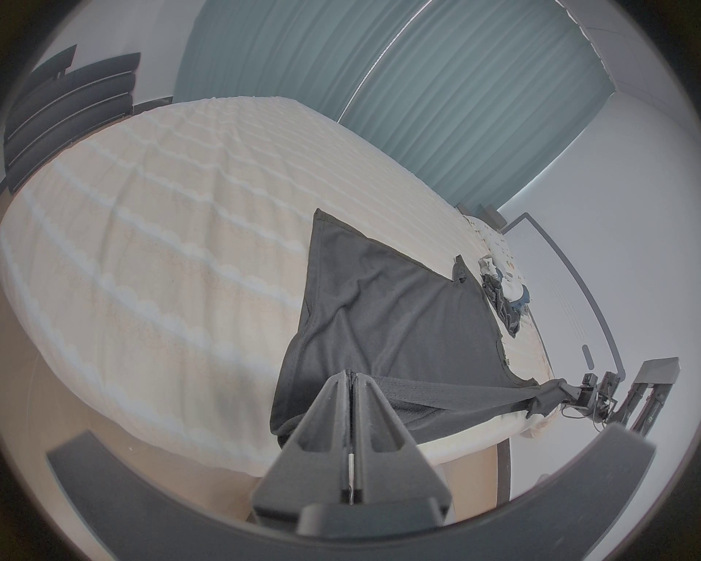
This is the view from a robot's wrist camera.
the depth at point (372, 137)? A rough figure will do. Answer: 1.32m.
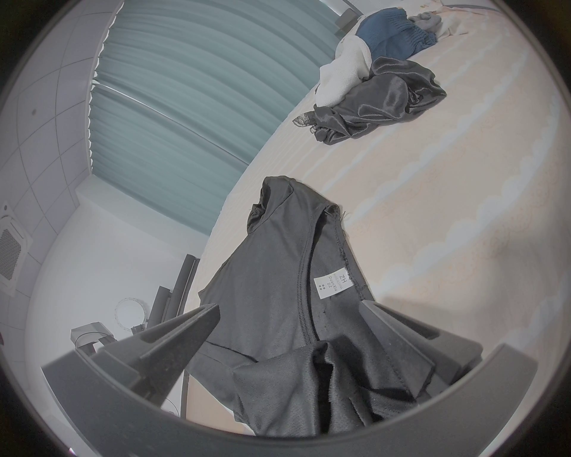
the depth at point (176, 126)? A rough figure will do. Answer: 1.25m.
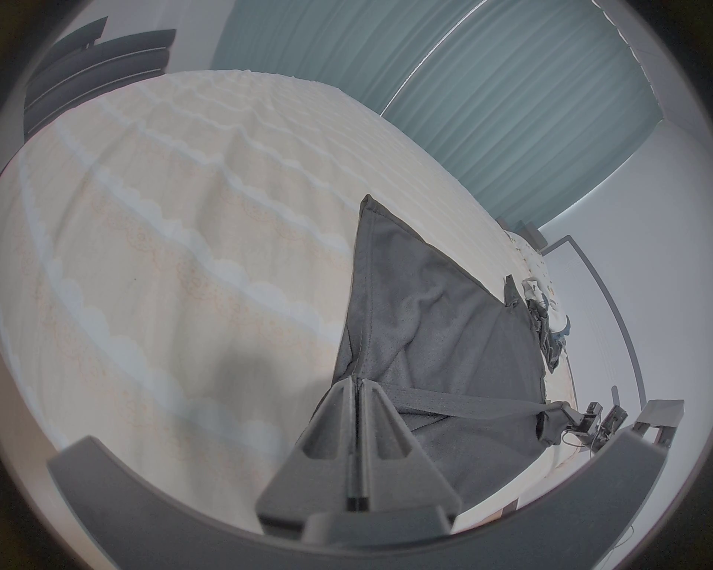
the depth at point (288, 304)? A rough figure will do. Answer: 0.12m.
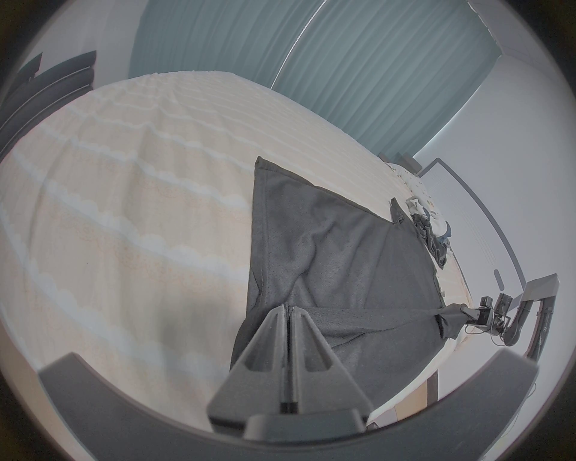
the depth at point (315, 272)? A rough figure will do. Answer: 0.16m.
